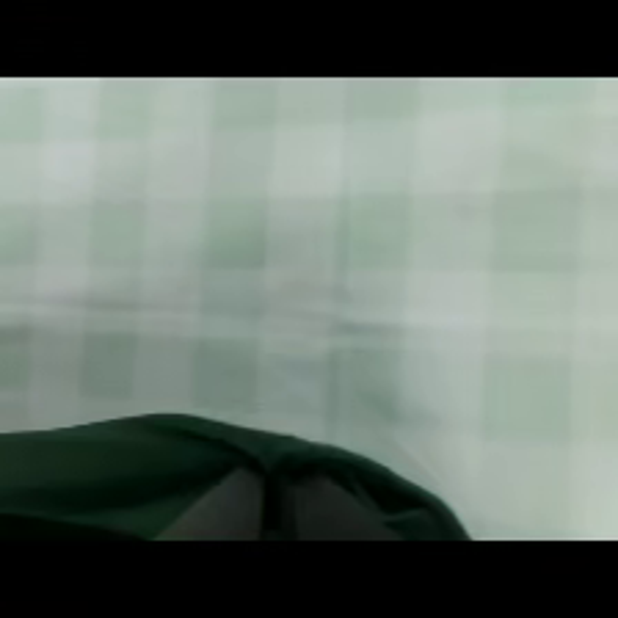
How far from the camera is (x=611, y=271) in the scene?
0.29 metres

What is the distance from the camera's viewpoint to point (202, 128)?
375 mm

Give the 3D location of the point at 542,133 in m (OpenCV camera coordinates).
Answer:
(0.133, -0.102, 0.308)

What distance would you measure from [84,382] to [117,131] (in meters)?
0.16

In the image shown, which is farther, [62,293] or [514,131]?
[62,293]

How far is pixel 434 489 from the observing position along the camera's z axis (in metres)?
0.32

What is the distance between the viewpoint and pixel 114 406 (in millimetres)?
392

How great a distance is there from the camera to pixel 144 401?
38.4 centimetres

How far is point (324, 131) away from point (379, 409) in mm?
155

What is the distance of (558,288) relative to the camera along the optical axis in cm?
30.3

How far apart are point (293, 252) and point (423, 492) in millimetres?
145

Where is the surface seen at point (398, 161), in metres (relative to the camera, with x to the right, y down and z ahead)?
(0.069, -0.096, 0.333)

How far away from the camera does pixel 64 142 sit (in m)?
0.41

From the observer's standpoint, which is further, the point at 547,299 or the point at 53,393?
the point at 53,393

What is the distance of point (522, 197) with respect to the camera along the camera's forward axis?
1.018 ft

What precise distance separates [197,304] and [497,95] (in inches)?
7.66

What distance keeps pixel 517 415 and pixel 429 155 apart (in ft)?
0.46

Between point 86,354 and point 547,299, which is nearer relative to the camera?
point 547,299

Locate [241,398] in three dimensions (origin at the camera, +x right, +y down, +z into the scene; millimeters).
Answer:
(-15, 32, 361)

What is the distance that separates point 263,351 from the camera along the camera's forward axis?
35.7 cm

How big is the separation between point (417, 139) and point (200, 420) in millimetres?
196
